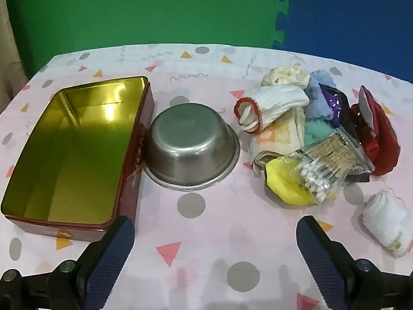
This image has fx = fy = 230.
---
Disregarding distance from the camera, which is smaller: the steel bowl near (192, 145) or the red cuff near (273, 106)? red cuff
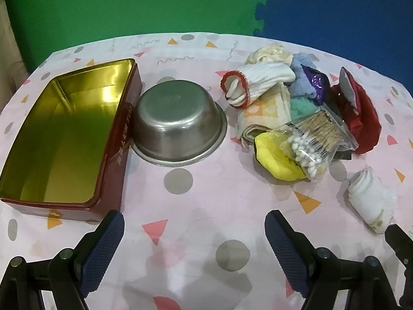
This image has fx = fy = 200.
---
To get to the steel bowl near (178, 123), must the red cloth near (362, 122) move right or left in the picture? left
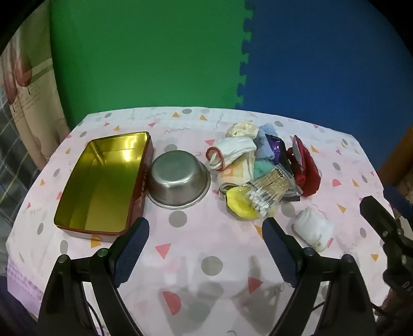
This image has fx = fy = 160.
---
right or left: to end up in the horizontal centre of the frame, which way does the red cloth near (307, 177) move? left
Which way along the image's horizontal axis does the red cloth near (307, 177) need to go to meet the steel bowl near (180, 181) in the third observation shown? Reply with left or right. left
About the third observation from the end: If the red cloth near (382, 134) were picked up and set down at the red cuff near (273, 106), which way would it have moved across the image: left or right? left
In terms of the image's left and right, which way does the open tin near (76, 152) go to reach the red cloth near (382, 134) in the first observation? right
